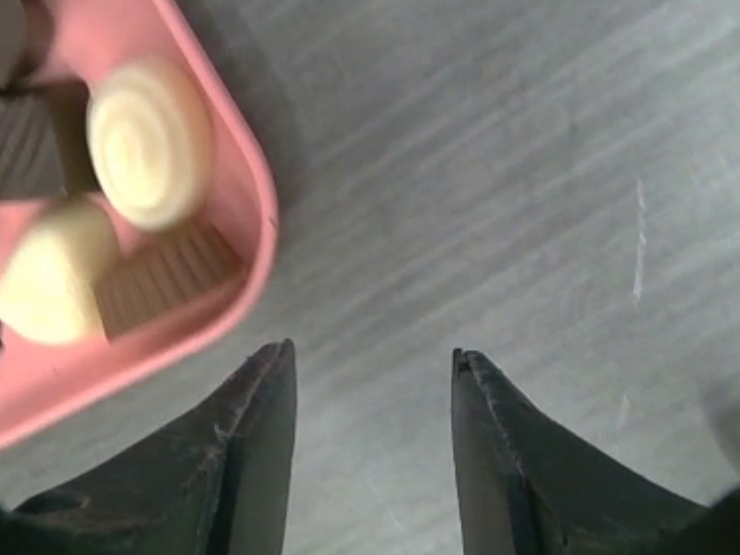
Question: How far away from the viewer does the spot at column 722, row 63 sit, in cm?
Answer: 16.2 cm.

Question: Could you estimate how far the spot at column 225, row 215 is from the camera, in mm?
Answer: 182 mm.

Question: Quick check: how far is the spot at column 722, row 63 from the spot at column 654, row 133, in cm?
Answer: 1.9 cm.

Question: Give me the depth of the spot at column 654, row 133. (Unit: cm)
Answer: 16.8 cm.

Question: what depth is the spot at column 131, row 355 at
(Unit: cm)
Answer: 19.2 cm.

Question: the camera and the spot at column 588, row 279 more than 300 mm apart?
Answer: No.

